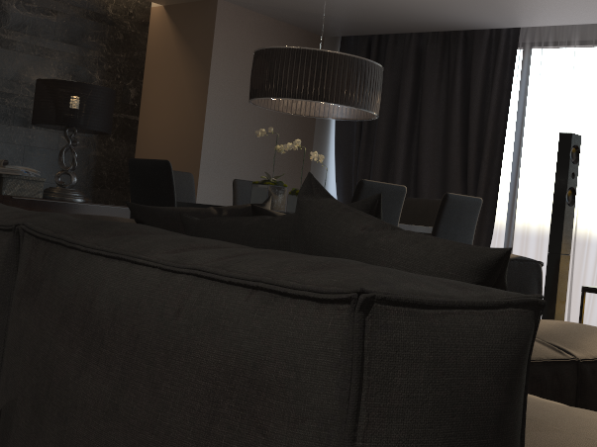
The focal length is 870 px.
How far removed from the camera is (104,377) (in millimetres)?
1226

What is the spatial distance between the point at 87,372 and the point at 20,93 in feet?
21.8

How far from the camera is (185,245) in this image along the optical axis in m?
1.33

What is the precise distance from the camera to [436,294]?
896 mm

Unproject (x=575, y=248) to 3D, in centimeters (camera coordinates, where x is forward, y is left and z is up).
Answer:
(705, -231, -22)

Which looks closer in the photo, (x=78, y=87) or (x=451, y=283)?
(x=451, y=283)

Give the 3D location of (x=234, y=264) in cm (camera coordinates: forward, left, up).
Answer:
(112, 8, -5)

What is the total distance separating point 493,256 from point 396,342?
0.40 meters

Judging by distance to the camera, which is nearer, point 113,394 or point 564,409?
point 113,394

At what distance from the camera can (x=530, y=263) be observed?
143 inches

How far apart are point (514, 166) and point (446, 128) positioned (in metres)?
0.74

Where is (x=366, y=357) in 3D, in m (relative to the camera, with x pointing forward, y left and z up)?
(0.83, -0.07, -0.13)

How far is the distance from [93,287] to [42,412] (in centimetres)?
20

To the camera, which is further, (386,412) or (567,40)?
(567,40)

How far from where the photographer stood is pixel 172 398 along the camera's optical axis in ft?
3.49

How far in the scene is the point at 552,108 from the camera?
725 centimetres

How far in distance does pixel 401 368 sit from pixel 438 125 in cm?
722

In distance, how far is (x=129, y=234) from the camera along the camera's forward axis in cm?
150

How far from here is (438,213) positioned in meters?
4.91

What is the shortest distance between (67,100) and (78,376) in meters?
6.18

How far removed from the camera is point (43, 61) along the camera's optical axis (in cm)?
763

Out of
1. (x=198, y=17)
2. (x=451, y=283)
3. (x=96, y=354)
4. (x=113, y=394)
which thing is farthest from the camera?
(x=198, y=17)

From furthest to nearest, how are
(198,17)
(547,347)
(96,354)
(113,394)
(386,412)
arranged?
(198,17)
(547,347)
(96,354)
(113,394)
(386,412)
